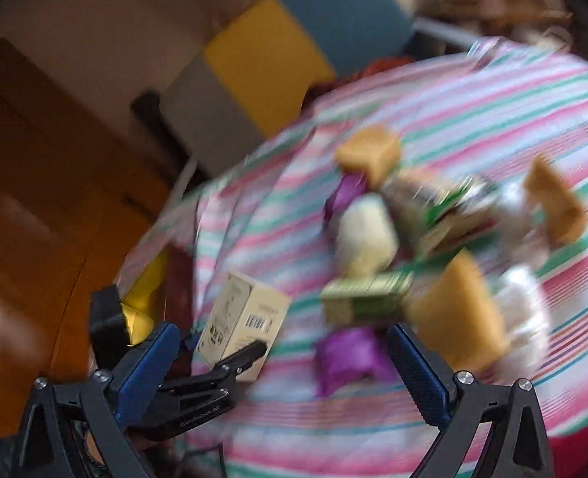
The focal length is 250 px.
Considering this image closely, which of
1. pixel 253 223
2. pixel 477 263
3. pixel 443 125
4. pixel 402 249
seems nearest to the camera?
pixel 477 263

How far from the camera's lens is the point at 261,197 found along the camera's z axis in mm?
417

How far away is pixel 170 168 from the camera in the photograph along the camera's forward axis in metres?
1.461

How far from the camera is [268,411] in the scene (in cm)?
19.6

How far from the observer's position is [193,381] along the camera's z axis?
0.171 meters

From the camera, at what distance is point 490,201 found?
0.531ft

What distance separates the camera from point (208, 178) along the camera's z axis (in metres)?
1.181

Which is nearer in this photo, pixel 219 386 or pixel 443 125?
pixel 219 386

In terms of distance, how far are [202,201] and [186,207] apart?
125 millimetres

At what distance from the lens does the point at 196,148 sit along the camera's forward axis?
1.069 m

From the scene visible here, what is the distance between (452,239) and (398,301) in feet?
0.269

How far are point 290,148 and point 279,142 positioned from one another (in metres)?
0.025

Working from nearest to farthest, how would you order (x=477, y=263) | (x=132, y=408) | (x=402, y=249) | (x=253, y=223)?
(x=132, y=408), (x=477, y=263), (x=402, y=249), (x=253, y=223)

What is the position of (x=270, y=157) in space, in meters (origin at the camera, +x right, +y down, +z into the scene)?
(-0.041, -0.148, 0.437)

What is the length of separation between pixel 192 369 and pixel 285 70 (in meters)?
0.929

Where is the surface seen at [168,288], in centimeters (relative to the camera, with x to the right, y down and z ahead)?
(-19.6, 7.7, 35.1)

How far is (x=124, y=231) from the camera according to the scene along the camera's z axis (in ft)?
3.747

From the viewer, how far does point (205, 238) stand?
1.437 feet

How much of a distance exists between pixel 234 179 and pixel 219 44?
27.61 inches

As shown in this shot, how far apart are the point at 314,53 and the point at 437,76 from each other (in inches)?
21.04

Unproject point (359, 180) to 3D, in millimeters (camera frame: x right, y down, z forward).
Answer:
(71, -63, 257)

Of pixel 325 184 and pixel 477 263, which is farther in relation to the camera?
pixel 325 184

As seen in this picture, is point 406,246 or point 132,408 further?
point 406,246
